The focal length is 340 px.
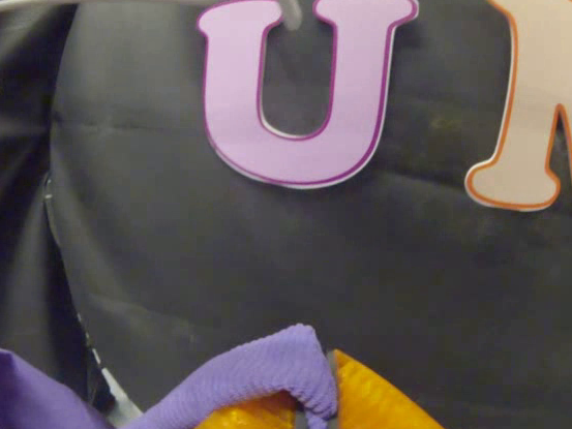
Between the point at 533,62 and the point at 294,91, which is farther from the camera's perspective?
the point at 294,91

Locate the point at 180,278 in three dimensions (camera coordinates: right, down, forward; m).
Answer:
(-0.173, 0.117, 0.511)

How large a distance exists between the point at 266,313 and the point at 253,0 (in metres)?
0.513

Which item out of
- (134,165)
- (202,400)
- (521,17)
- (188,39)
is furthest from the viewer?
(134,165)

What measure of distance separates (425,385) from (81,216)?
0.697 m

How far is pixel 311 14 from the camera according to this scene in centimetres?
34.8

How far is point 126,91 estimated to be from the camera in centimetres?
46.3

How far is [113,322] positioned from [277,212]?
0.483m

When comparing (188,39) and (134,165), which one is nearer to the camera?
(188,39)

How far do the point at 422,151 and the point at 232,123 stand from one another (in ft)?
0.813

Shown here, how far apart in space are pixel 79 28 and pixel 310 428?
75.6 centimetres

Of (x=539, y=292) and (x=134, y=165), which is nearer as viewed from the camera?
(x=539, y=292)

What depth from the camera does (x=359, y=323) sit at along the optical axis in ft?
1.430

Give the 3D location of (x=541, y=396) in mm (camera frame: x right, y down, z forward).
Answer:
(421, 352, 347)

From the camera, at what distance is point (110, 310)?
60.0 centimetres

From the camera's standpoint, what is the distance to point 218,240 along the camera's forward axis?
47.1 centimetres

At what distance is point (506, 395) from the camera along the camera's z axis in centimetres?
37.2

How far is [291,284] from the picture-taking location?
45.4 cm

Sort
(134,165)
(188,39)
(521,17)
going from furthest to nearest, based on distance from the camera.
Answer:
(134,165)
(188,39)
(521,17)

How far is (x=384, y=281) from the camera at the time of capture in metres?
0.409

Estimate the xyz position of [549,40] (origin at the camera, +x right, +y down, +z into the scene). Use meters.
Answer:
(0.271, -0.213, 0.216)

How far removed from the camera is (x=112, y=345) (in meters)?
0.647

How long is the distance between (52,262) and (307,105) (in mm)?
649
